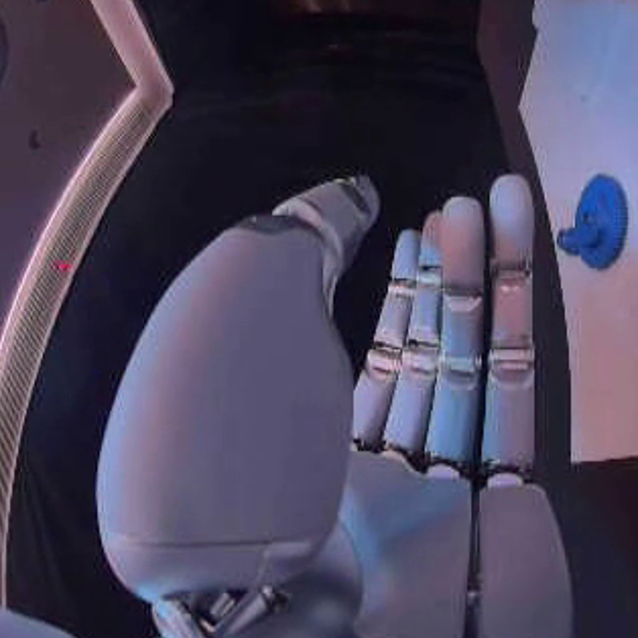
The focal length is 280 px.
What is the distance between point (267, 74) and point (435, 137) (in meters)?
0.864

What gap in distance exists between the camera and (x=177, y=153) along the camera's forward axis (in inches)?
43.60

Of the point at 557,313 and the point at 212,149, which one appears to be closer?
the point at 557,313

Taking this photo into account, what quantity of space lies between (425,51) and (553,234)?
0.956 metres

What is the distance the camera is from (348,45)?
91.5 cm

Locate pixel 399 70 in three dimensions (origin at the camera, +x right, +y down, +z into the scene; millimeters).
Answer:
(318, -785, 879)

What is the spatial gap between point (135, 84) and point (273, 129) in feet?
3.489

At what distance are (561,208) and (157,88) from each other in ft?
6.303

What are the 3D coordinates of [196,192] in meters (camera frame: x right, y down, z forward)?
(-0.494, -0.398, 0.985)

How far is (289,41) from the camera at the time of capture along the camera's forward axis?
98.6cm

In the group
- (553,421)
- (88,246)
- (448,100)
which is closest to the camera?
(553,421)

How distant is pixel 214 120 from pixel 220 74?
1.156 ft

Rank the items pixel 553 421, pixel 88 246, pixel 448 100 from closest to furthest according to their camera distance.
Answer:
pixel 553 421, pixel 448 100, pixel 88 246

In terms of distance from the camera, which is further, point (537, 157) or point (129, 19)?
point (129, 19)

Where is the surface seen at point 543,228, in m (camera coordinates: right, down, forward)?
(0.289, -0.087, 0.274)

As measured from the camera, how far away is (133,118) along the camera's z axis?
1.185 meters

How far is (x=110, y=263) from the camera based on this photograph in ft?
3.339

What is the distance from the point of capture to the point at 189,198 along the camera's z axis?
0.985m

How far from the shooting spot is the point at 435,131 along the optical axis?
782 mm

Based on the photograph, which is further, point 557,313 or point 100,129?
point 100,129

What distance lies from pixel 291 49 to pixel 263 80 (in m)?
0.182

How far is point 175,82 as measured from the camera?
52.69 inches

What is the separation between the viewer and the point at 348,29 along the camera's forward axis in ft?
2.850
